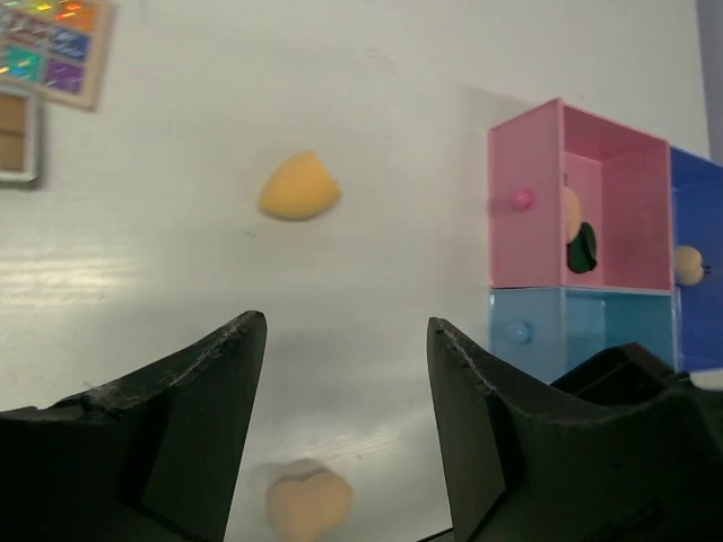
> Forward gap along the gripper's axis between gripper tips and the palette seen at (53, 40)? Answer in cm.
17.3 centimeters
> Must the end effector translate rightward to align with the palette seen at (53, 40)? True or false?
false
